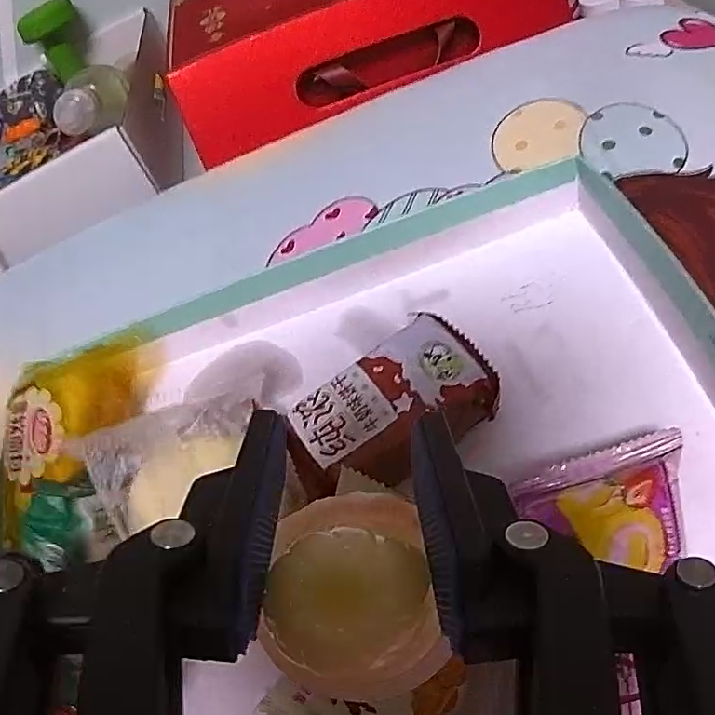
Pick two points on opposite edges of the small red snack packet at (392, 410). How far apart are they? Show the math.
Actual size ≈ 7.3 cm
Opposite edges: (300, 479), (475, 350)
Size in the image = sqrt((475 - 300)^2 + (479 - 350)^2) = 217 px
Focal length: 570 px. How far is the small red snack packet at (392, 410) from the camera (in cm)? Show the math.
Depth = focal length * actual size / size in the image = 570 * 7.3 / 217 = 19.2 cm
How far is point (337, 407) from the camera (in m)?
0.192
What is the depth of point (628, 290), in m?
0.211
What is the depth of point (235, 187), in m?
0.355
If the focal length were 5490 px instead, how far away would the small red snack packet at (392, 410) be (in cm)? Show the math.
Depth = focal length * actual size / size in the image = 5490 * 7.3 / 217 = 184.7 cm
